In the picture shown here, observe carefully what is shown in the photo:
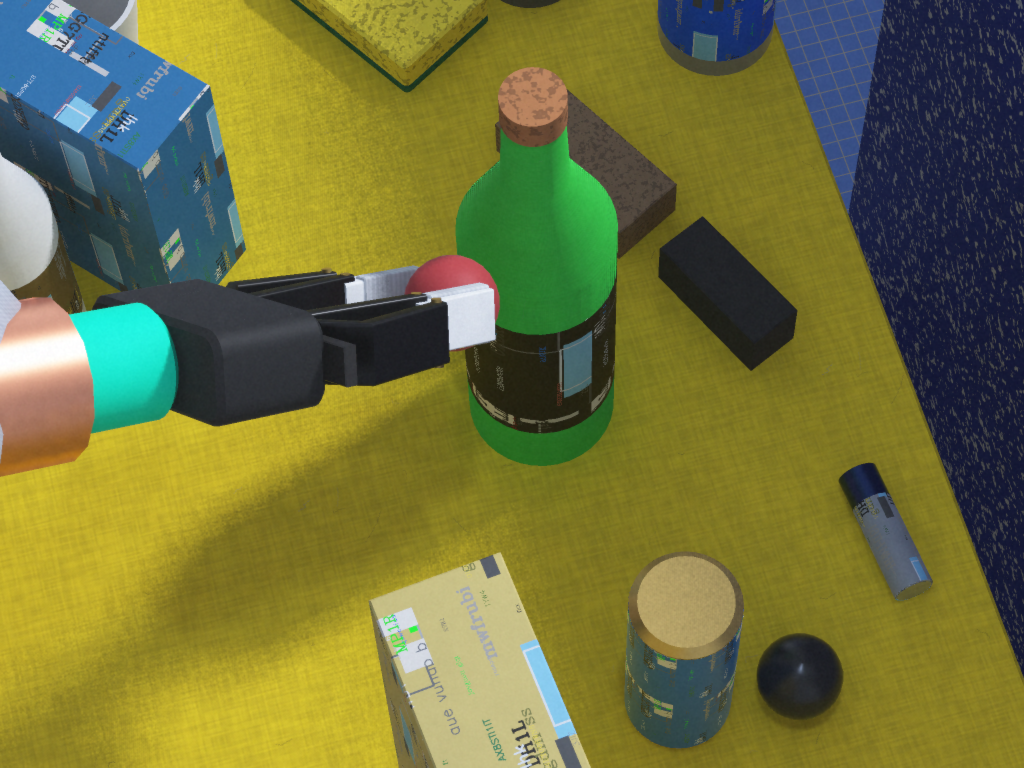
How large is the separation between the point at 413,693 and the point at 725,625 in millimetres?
222

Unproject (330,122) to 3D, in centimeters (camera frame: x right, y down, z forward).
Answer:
(-10.0, -14.5, 156.6)

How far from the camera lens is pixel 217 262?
1505 millimetres

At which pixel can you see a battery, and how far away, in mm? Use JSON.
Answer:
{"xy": [885, 531], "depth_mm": 1428}

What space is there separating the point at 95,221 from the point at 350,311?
308mm

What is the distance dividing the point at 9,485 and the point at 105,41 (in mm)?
243

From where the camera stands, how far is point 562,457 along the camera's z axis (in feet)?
4.808

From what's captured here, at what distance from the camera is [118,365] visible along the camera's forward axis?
1132 mm

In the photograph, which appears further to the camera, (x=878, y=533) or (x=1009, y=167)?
(x=1009, y=167)

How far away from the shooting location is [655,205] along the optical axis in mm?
1508

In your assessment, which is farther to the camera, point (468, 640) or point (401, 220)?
point (401, 220)

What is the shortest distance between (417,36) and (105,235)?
216mm

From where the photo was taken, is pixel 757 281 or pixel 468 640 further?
pixel 757 281

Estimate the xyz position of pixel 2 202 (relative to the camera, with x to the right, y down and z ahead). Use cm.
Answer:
(-24.3, -8.7, 134.9)

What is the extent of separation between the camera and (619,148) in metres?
1.520

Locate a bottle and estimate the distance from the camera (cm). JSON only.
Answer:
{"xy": [542, 283], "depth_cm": 129.8}

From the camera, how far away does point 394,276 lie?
4.137 ft

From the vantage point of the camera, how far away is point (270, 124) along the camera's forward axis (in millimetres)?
1566

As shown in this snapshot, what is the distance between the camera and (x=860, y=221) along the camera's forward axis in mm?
2182
